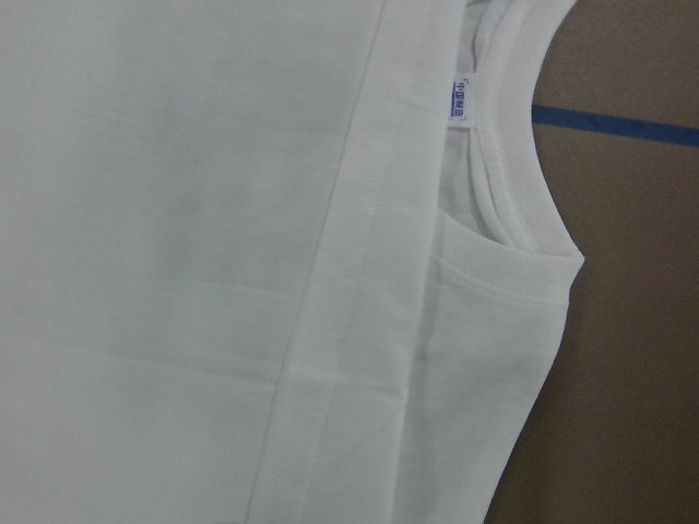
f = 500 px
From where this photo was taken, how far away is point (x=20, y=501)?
22.0 centimeters

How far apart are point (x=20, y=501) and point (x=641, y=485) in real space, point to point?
27.1 centimeters

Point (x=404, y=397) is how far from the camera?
22.6 centimeters

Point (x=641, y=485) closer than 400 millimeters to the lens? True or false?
True

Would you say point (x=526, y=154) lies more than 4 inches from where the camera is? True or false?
True

